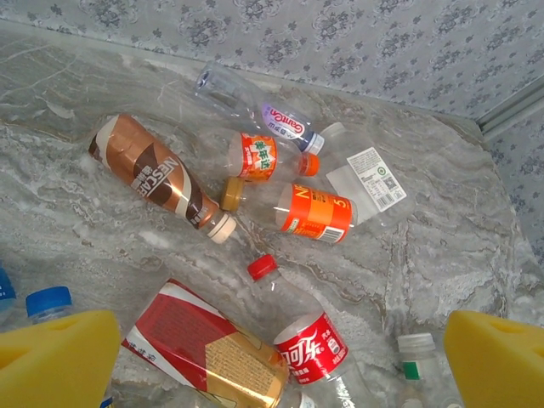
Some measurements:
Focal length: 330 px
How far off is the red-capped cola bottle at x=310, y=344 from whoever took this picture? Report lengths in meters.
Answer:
0.314
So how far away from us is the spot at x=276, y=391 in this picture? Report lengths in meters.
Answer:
0.281
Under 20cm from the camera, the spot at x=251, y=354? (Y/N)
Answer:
N.
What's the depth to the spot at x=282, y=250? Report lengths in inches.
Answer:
16.2
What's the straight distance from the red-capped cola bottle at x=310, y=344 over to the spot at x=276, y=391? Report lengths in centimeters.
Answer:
5.3
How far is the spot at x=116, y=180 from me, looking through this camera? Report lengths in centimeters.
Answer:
36.3
